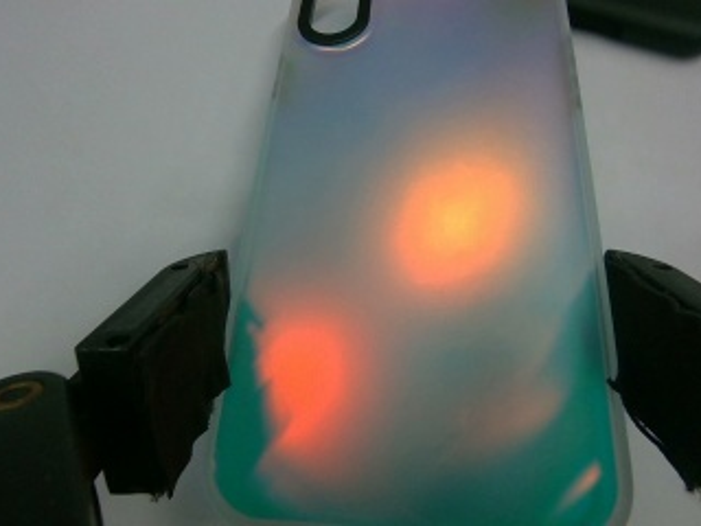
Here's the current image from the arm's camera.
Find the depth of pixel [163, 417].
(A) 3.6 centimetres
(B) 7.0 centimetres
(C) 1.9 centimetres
B
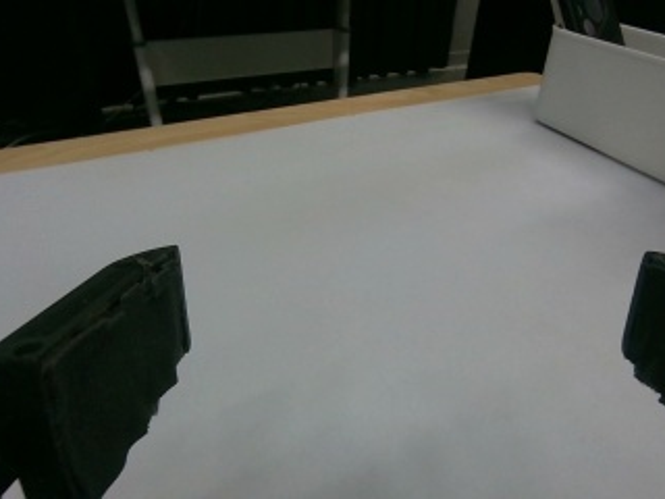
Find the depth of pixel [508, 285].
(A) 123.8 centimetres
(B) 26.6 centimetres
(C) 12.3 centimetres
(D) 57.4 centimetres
B
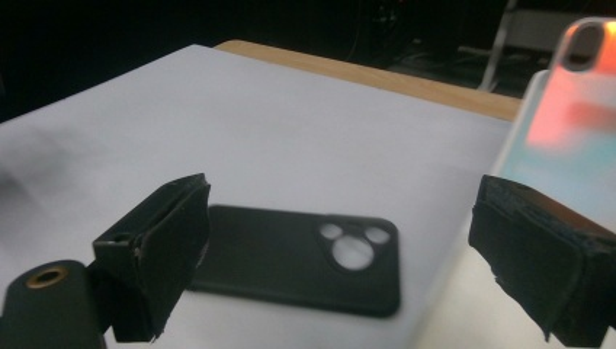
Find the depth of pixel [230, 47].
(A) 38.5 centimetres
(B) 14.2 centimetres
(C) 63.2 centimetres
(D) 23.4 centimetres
C
